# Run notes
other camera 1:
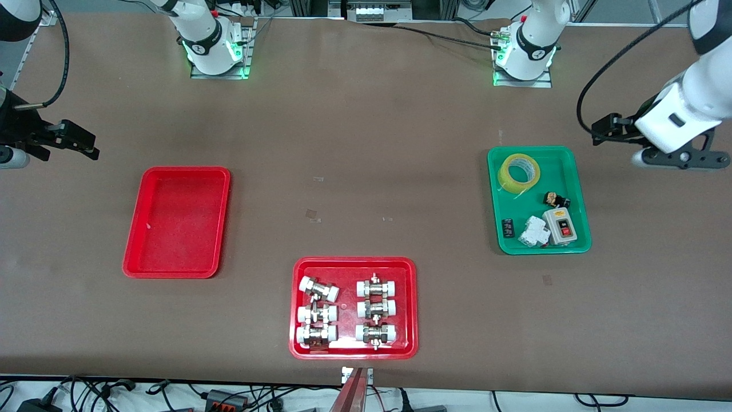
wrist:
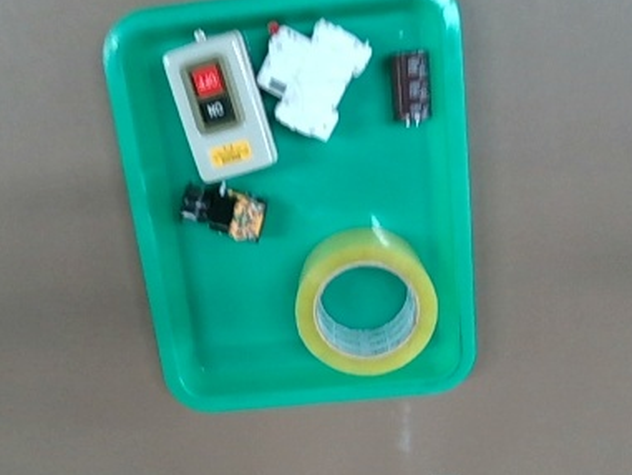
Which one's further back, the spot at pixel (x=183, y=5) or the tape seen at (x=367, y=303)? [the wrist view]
The tape seen at (x=367, y=303)
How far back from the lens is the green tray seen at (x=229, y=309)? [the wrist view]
55.6 centimeters
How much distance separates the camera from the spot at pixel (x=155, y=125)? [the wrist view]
50.3 centimeters
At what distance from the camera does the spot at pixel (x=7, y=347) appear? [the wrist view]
56.6 centimeters
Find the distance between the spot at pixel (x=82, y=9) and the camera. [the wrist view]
48.7 centimeters
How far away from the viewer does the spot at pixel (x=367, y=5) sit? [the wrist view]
47.8 centimeters
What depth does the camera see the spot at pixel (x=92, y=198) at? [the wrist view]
52.8 centimeters
